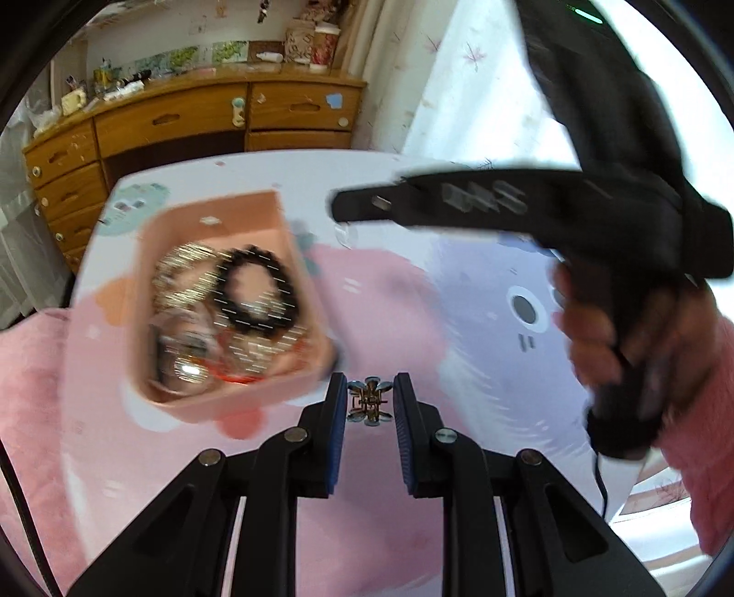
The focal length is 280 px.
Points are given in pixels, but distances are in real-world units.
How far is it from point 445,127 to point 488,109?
111mm

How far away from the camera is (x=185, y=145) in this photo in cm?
59.7

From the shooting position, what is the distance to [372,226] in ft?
1.02

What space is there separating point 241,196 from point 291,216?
75mm

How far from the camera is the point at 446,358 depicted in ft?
0.77

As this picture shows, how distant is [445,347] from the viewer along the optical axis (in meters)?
0.24

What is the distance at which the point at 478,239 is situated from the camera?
358mm

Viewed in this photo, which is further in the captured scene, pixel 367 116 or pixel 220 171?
pixel 367 116

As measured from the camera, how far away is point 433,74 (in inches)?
16.62

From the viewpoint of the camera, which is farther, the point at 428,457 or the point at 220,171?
the point at 220,171

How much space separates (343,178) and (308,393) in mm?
300

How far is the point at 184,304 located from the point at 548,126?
570mm

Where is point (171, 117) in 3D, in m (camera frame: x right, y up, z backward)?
(-0.540, 0.540, -0.504)

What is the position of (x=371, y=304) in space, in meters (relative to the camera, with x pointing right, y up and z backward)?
(0.005, 0.007, -0.249)

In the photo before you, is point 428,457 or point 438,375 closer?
point 428,457

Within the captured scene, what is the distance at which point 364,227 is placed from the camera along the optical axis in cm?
30.9

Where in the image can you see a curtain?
[459, 92]

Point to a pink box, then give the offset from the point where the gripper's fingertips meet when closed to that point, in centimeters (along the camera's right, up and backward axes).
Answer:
(216, 216), offset (-13.9, 12.4, -9.6)

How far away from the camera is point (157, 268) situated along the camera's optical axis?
197 mm

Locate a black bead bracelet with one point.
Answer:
(257, 294)
